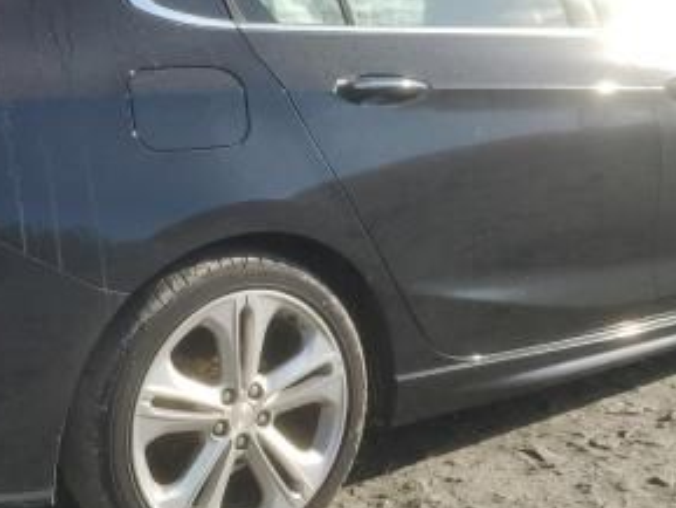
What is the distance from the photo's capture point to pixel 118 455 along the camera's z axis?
2553 mm

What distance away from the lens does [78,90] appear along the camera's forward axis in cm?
252

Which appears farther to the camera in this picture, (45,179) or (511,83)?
(511,83)

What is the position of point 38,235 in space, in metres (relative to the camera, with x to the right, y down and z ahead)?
(-0.59, -0.04, 2.42)

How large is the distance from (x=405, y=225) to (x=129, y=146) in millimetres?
724

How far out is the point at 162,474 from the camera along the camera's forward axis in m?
2.76

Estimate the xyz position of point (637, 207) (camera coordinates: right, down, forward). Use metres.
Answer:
(0.82, -0.13, 3.42)

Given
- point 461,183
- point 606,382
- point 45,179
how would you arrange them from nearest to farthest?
point 45,179 → point 461,183 → point 606,382

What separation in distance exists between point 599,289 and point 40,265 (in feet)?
5.23

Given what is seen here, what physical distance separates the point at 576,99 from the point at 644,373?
1.17 m

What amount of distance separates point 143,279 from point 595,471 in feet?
4.60

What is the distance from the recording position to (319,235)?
2776mm

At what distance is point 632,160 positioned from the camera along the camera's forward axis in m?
3.40

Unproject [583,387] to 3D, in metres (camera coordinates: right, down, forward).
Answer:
(0.77, 0.42, 3.96)

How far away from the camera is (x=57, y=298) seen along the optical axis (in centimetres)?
244

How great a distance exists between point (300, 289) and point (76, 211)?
56cm

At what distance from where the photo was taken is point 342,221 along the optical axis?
9.22ft

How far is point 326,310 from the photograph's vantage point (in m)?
2.82

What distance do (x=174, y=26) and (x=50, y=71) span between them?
0.31 metres

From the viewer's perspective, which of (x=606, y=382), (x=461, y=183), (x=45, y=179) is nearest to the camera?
(x=45, y=179)

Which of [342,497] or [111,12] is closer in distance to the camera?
[111,12]

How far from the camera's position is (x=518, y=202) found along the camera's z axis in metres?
3.15
